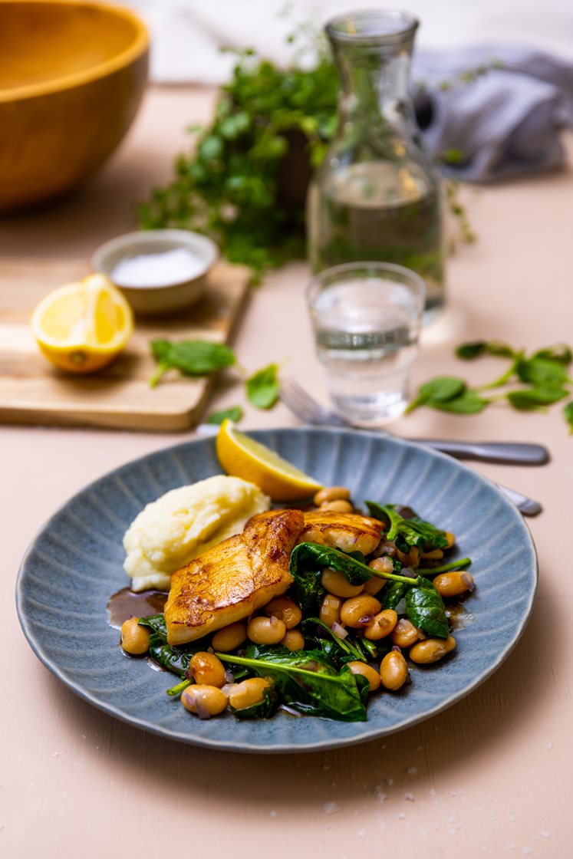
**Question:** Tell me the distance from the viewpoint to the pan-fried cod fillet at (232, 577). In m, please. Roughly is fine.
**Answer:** Roughly 0.80 m.

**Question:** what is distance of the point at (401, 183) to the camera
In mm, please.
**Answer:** I'd say 1075 mm.

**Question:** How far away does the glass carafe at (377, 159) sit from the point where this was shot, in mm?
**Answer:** Maybe 1079 mm.

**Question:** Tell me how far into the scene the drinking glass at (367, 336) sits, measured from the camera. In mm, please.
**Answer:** About 997 mm from the camera.

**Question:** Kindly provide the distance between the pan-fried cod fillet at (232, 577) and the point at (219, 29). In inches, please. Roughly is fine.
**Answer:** Close to 37 in.

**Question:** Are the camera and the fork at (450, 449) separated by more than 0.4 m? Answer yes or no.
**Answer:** yes

